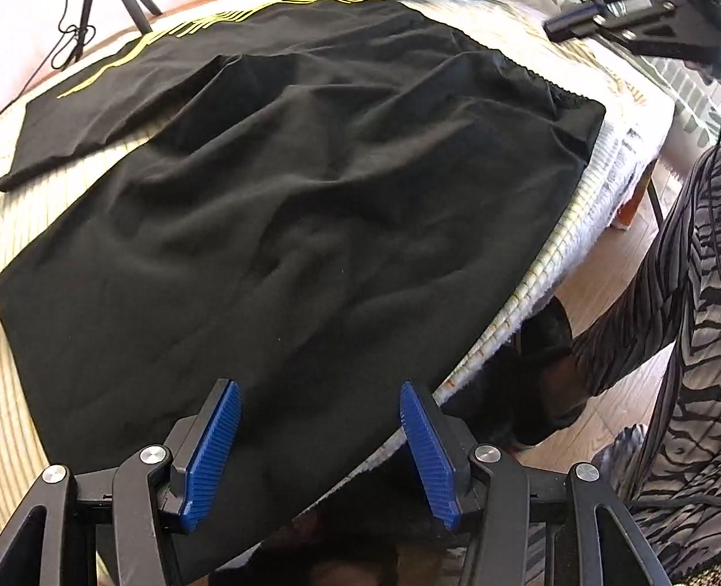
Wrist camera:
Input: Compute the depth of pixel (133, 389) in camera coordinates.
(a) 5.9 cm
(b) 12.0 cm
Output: (b) 12.0 cm
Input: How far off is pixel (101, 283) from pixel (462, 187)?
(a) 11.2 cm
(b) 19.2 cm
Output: (b) 19.2 cm
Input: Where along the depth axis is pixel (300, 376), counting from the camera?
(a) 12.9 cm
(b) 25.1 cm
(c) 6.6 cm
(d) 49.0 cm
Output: (a) 12.9 cm
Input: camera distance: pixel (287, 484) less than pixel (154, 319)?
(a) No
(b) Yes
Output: (b) Yes
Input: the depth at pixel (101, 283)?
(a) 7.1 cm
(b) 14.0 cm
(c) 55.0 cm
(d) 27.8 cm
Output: (b) 14.0 cm
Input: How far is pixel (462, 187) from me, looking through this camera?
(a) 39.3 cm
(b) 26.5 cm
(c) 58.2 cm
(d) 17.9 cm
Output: (d) 17.9 cm
